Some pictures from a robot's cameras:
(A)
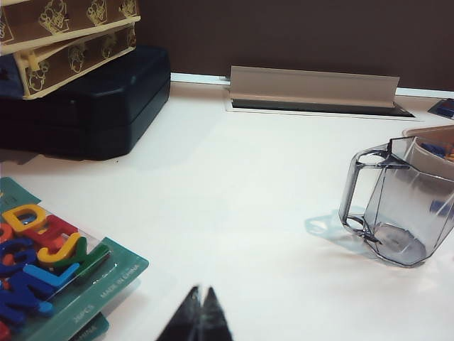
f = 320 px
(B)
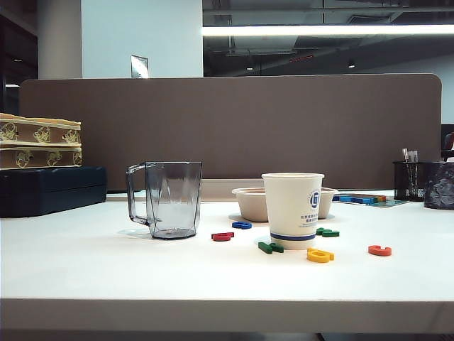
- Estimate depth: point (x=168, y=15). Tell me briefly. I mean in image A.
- Somewhere near 0.633 meters.
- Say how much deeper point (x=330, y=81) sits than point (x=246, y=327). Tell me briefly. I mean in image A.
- Around 0.450 meters deeper.
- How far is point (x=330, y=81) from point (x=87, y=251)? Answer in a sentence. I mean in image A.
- It's about 0.604 meters.
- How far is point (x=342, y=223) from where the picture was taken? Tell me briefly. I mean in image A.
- Maybe 0.311 meters.
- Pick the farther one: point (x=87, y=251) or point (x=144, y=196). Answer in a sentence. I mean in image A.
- Point (x=144, y=196) is more distant.
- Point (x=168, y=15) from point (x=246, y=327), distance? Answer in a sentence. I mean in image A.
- My estimate is 0.591 meters.
